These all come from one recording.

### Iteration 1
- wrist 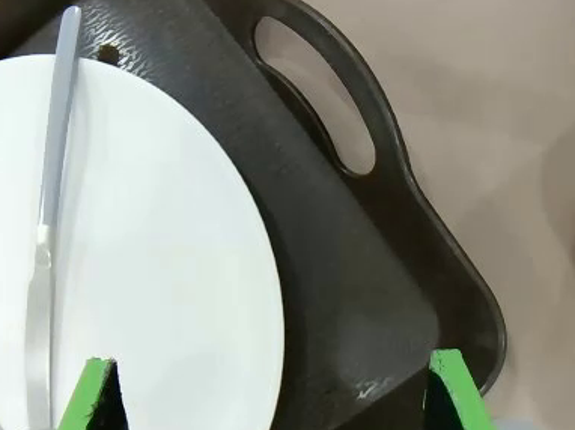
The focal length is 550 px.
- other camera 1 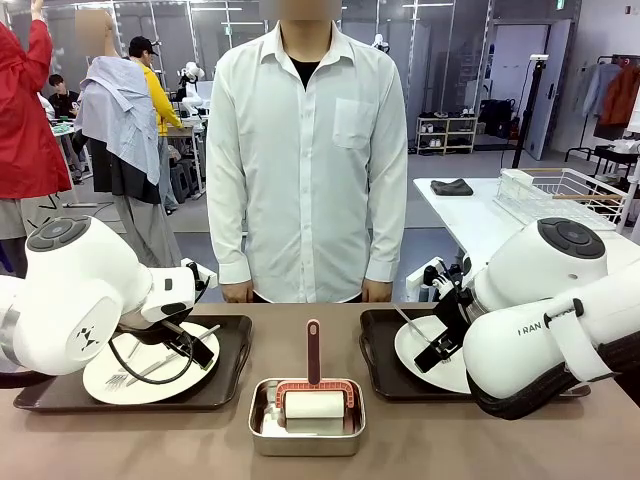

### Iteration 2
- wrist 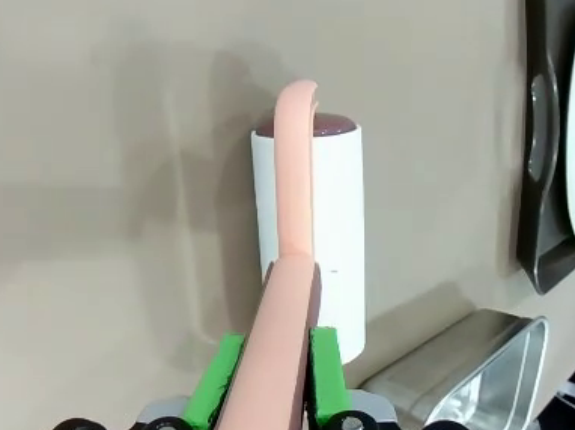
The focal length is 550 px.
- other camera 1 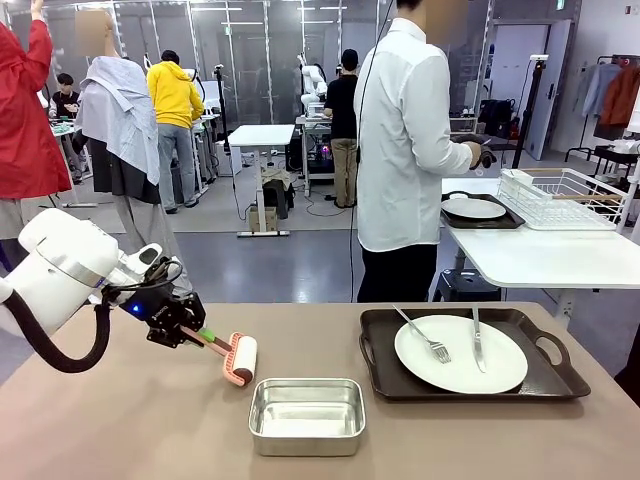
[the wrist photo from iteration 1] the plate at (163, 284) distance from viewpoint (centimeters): 23
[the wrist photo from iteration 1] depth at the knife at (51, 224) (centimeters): 24
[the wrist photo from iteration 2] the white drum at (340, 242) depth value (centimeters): 21
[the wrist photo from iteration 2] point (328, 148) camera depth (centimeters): 19
